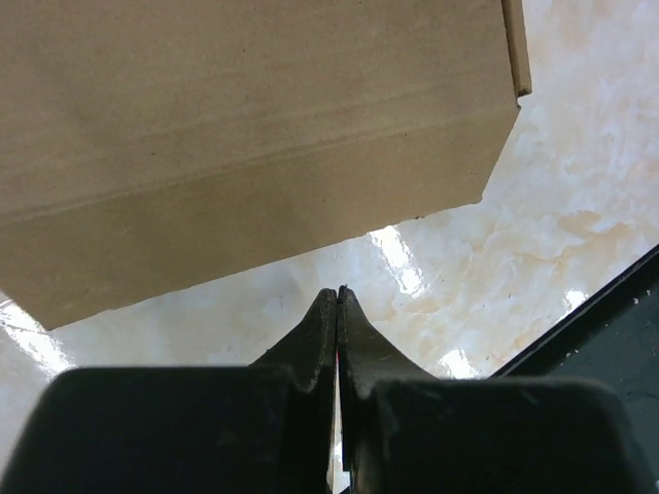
The point at (21, 133) lies at roughly 10.0 centimeters from the camera.
The estimated depth of the point at (580, 355) from the camera is 22.9 centimeters.
From the viewpoint of this photo, the point at (542, 147) is 20.6 centimeters away.
